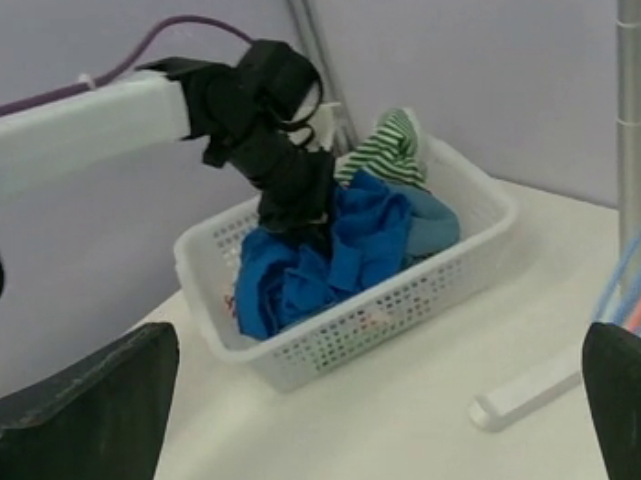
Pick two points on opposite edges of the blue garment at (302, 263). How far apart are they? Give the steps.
Real size ≈ 21.0 cm
Opposite edges: (237, 300), (410, 204)
Size in the image = √((410 − 237)² + (300 − 204)²) = 198 px
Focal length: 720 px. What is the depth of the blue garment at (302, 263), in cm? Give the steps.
Distance = focal length × real size / size in the image = 720 × 21.0 / 198 = 76.4 cm
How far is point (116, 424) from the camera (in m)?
0.116
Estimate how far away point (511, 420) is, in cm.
66.5
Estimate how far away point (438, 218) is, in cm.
80.5
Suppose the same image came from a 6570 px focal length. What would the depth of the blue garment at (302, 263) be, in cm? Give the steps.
Distance = focal length × real size / size in the image = 6570 × 21.0 / 198 = 696.8 cm
